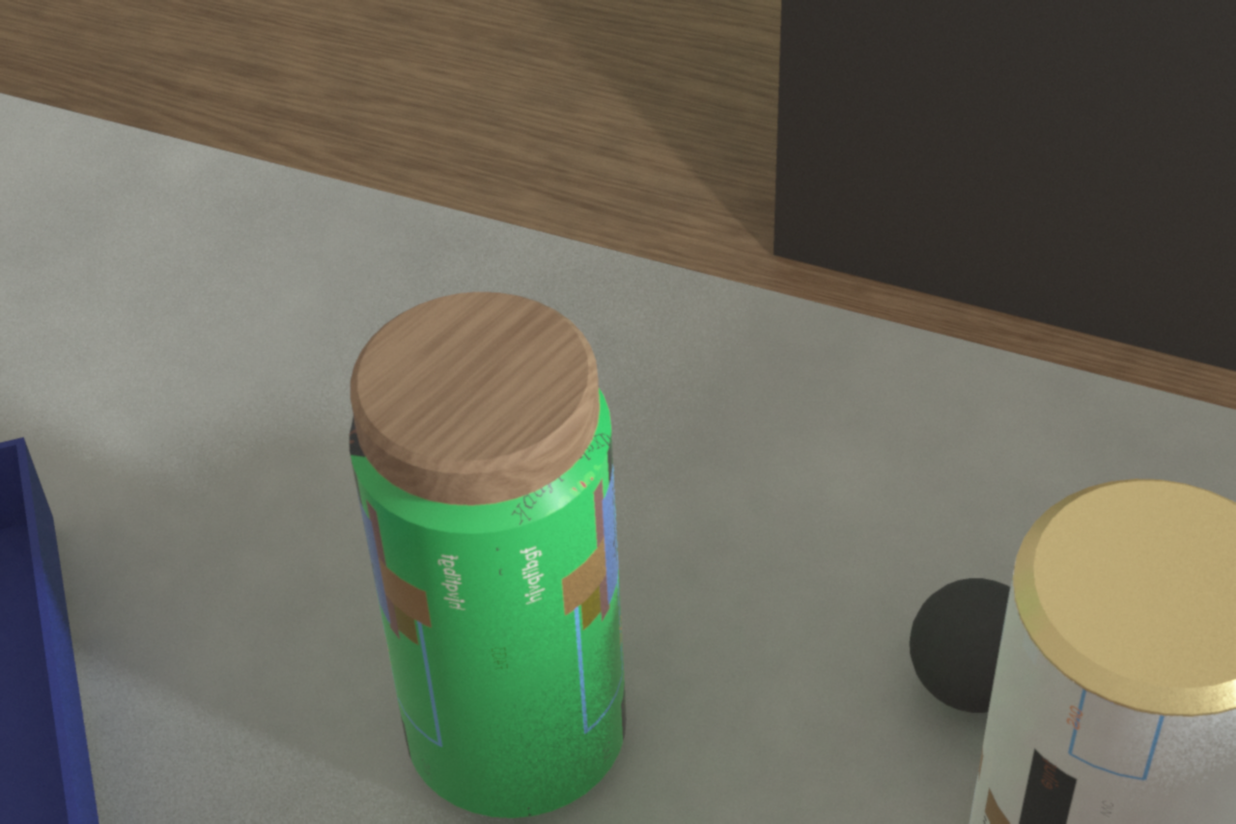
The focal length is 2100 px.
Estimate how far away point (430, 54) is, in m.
2.14
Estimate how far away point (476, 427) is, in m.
0.47
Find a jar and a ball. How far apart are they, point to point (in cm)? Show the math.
Jar: pixel (493, 548), depth ~ 48.0 cm
Ball: pixel (960, 642), depth ~ 56.7 cm
Gap across the image ~ 12.5 cm
Depth gap = 56.7 - 48.0 = 8.7 cm
Straight-line distance = sqrt(gap across the image**2 + depth gap**2) = sqrt(12.5**2 + 8.7**2) = 15.2 cm
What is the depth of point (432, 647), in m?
0.52
